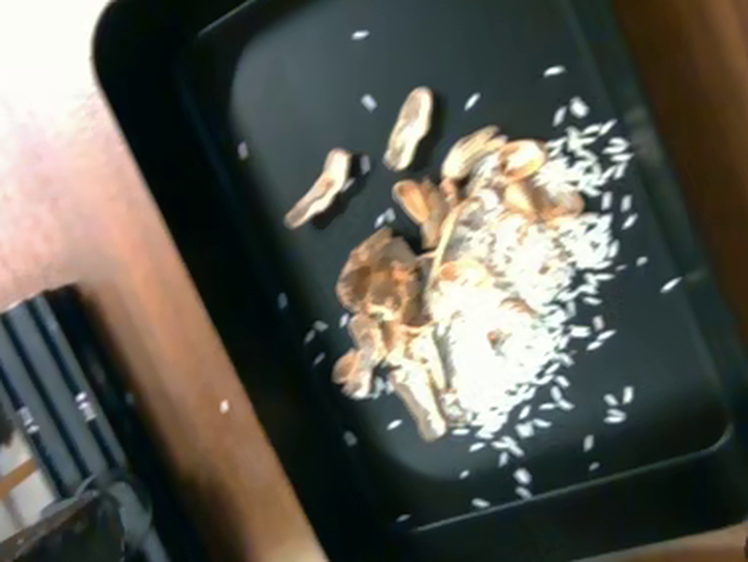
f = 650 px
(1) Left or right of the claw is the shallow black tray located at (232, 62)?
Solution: Relative to the end effector, the shallow black tray located at (232, 62) falls on the left.
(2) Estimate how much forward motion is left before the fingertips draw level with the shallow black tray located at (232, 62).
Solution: Along the tool axis, the shallow black tray located at (232, 62) sits beyond the tool tip by 0.224 meters.
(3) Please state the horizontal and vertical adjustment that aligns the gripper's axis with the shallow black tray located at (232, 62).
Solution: The sideways and vertical offset from the gripper's axis to the shallow black tray located at (232, 62) is 0.091 meters to the left and 0.042 meters up.
